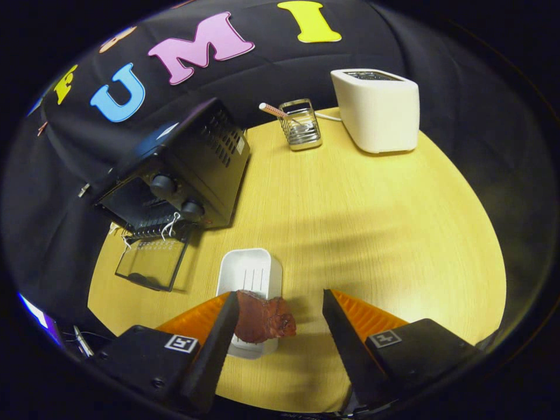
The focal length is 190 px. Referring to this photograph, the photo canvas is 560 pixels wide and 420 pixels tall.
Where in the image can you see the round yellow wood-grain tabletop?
(364, 221)

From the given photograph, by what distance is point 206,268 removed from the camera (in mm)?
284

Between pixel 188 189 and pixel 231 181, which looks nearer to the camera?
pixel 188 189

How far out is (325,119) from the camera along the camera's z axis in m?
0.47

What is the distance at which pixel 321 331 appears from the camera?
170mm

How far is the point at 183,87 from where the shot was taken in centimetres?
50.7

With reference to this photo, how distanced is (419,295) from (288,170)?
32.7 centimetres

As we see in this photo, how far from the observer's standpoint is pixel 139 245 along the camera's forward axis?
402mm

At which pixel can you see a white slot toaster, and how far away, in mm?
(377,109), 214 mm

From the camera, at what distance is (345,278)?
20.4 cm

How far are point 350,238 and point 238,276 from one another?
162 millimetres

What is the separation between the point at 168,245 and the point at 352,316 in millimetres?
386

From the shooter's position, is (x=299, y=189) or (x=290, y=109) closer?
(x=299, y=189)

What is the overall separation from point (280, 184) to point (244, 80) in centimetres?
52.2

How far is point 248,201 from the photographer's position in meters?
0.35

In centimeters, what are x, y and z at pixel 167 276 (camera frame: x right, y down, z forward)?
(-21.6, 14.4, 29.8)

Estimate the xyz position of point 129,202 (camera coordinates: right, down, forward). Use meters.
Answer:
(-0.399, -0.030, 0.391)

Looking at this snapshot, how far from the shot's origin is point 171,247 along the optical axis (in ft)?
1.14

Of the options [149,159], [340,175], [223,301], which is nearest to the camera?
[223,301]
